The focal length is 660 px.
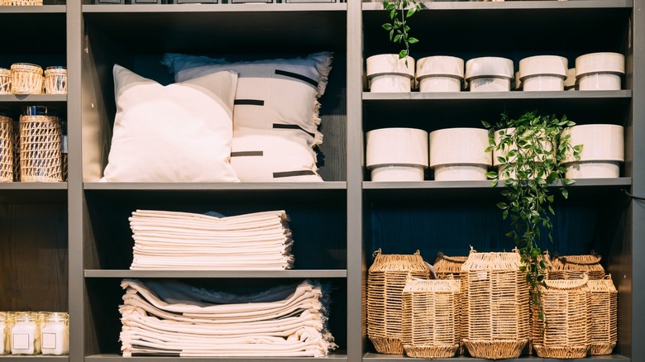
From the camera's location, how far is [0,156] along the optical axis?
6.79 ft

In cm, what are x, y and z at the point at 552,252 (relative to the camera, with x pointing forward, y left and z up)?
(231, -80, -25)

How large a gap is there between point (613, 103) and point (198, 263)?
1.35m

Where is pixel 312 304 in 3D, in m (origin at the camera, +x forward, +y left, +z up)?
(2.01, 0.03, -0.38)

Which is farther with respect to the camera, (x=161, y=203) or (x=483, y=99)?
(x=161, y=203)

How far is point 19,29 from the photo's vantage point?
216cm

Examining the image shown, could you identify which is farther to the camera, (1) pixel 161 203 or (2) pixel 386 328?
(1) pixel 161 203

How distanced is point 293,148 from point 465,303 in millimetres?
716

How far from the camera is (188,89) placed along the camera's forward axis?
2.10 m

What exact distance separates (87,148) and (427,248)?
1181mm

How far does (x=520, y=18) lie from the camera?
204cm

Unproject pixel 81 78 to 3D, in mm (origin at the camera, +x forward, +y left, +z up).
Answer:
(2008, 729, 309)

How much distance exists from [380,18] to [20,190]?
1.22 metres

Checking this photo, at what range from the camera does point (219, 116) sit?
209 centimetres

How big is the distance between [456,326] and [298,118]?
83 cm

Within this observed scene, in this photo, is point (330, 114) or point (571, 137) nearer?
point (571, 137)

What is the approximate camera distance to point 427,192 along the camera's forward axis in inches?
80.1

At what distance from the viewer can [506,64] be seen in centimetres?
202

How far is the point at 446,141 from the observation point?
2006 mm

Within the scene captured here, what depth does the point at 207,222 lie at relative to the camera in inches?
80.8

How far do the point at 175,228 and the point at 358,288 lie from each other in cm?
59
